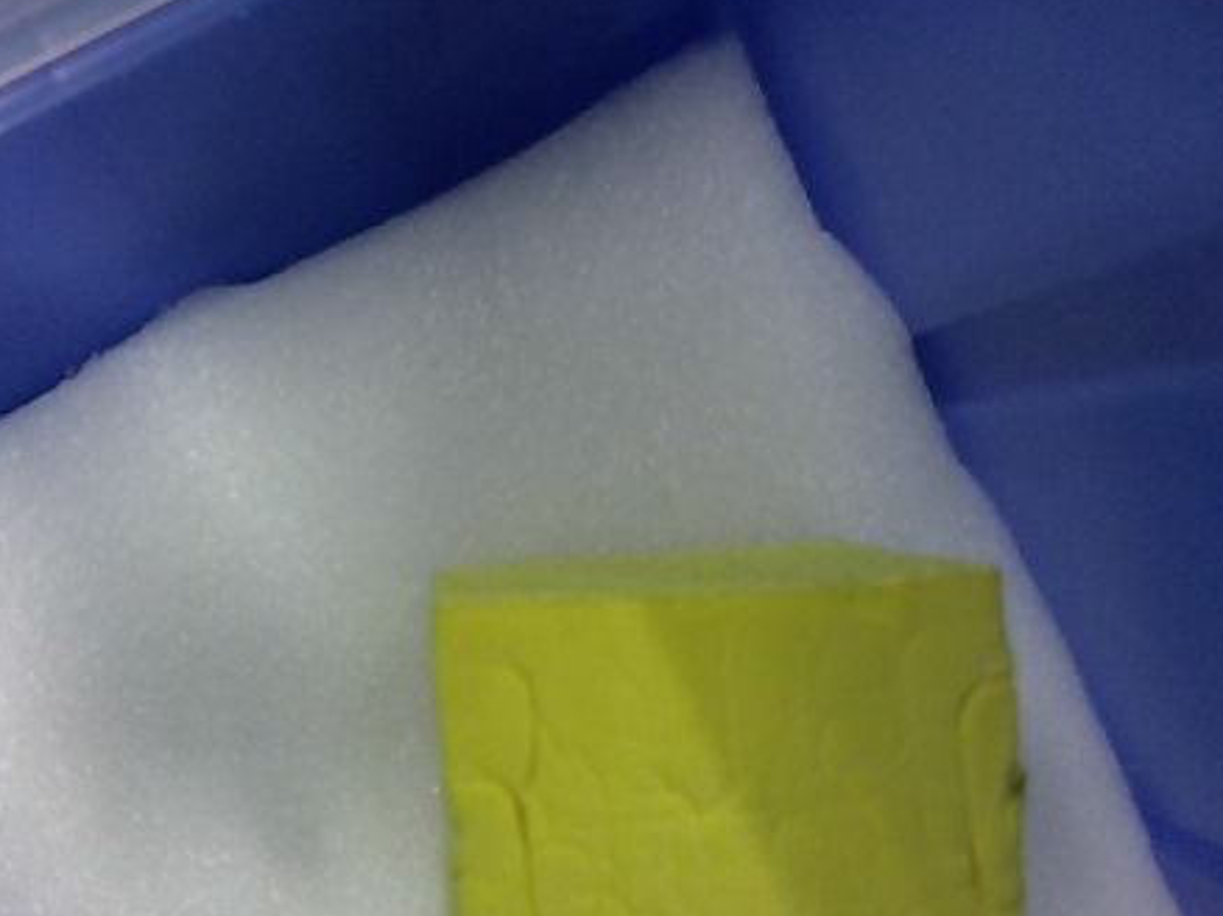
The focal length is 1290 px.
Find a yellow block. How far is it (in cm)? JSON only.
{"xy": [732, 777], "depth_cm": 12.7}
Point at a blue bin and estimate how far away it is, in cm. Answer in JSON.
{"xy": [1093, 93], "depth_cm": 12.3}
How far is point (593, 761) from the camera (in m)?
0.126
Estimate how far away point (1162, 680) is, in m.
0.171
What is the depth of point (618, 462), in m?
0.189
